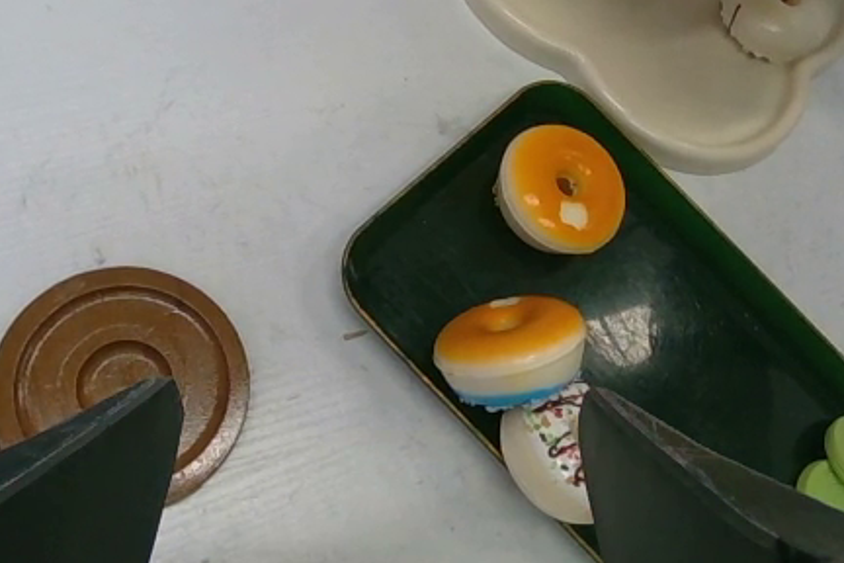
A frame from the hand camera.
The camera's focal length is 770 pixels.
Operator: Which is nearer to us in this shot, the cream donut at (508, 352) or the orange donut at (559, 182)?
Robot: cream donut
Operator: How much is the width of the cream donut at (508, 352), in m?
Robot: 0.064
